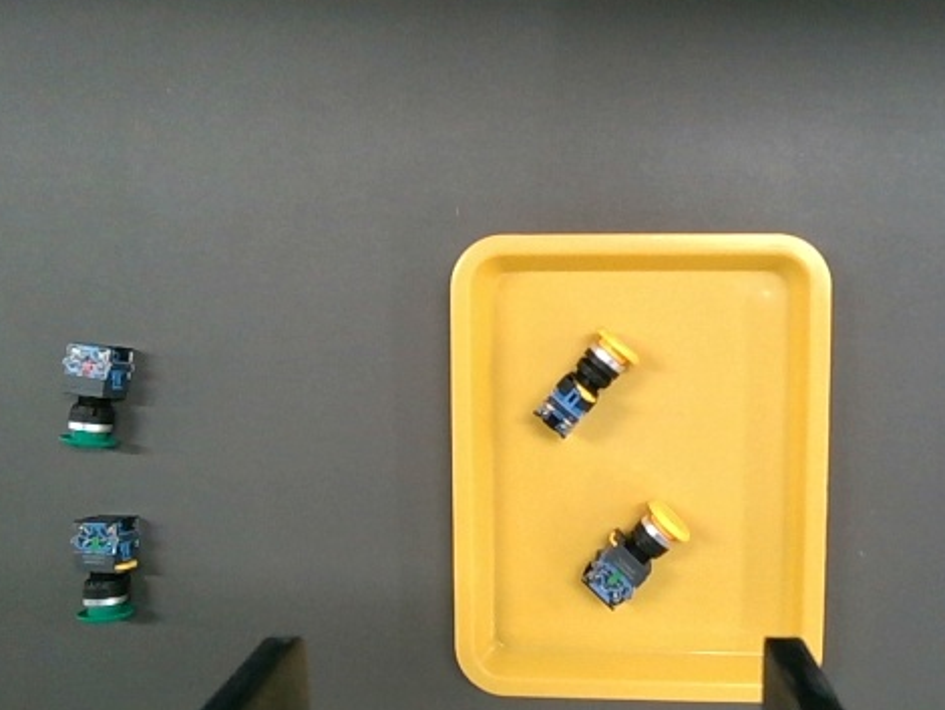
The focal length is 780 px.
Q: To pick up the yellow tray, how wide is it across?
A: Looks like 26.7 centimeters.
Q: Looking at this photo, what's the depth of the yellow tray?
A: Approximately 57.4 centimeters.
